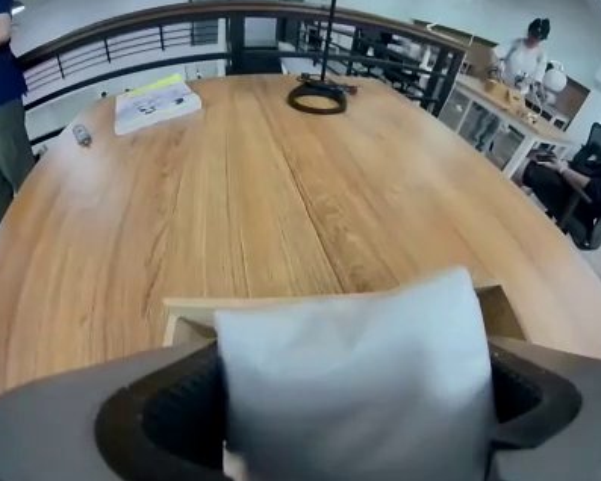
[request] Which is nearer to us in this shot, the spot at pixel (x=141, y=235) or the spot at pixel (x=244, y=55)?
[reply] The spot at pixel (x=141, y=235)
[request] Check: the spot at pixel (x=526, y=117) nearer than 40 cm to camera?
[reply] No
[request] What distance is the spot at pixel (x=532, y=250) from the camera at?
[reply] 24.8 cm
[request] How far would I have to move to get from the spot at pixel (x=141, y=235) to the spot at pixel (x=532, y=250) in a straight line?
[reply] 54.6 cm
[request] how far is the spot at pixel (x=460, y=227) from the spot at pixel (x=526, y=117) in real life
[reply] 141.4 cm
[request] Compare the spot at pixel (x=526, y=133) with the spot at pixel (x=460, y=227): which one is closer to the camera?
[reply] The spot at pixel (x=460, y=227)
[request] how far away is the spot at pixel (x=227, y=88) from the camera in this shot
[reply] 54.8 cm
